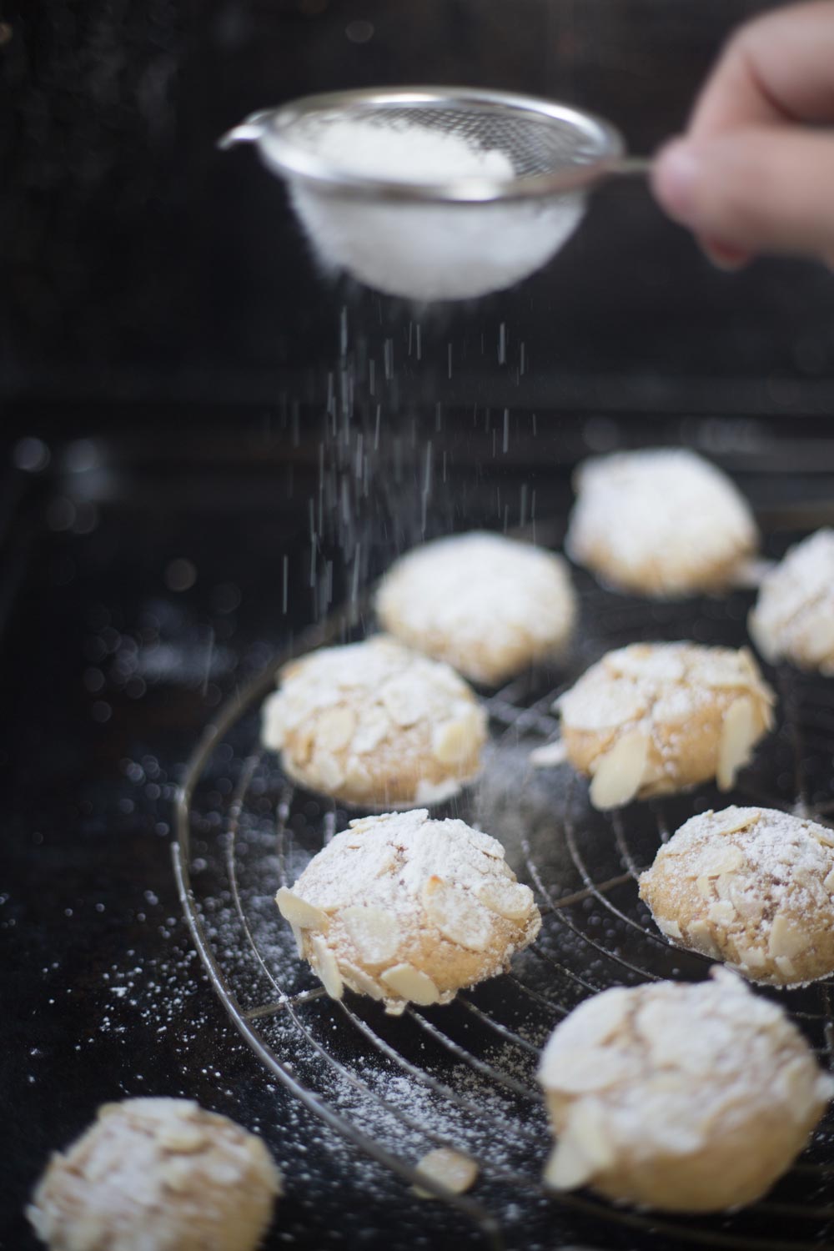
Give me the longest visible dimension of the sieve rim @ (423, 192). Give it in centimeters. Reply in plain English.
The actual length of the sieve rim @ (423, 192) is close to 7.8 cm.
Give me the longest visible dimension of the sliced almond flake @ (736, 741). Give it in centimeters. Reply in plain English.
The actual length of the sliced almond flake @ (736, 741) is close to 1.9 cm.
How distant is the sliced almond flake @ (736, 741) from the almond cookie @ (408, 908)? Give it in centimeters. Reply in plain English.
Straight-line distance, the almond cookie @ (408, 908) to the sliced almond flake @ (736, 741): 8.0 cm.
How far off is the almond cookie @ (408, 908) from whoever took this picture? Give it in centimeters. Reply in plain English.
The almond cookie @ (408, 908) appears at a camera distance of 26.6 cm.
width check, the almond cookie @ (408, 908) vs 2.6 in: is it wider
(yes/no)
No
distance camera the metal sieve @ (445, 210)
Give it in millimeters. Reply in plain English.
From the lens, the metal sieve @ (445, 210) is about 297 mm away.
